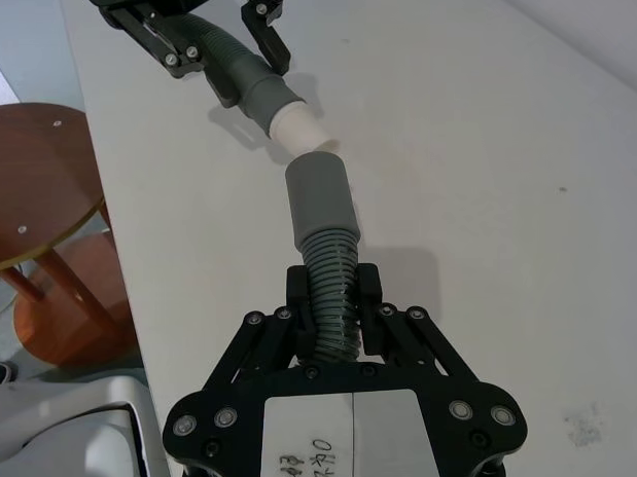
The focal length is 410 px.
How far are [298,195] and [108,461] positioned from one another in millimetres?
422

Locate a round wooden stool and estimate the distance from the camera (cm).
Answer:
[38,176], 57.3 cm

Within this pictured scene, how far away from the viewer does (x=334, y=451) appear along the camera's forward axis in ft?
0.329

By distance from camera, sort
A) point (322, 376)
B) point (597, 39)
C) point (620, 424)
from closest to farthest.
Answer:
point (322, 376), point (620, 424), point (597, 39)

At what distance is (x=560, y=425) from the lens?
0.205 meters

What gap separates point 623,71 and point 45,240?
656mm

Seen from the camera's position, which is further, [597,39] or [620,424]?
[597,39]

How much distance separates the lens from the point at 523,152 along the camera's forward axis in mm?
301

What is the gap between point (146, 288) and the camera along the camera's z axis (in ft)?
0.857

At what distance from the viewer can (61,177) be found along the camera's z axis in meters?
0.569

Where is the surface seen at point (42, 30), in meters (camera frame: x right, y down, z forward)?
(-0.937, -0.708, 1.353)

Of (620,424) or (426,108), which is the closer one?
(620,424)

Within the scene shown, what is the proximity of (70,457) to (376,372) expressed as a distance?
1.497 ft

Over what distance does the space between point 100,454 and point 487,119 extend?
19.86 inches

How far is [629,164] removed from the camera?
0.953ft

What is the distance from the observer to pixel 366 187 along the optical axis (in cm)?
29.1

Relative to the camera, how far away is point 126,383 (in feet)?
1.568

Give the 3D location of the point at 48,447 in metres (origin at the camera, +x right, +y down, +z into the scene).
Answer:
(-0.289, 0.225, 0.430)
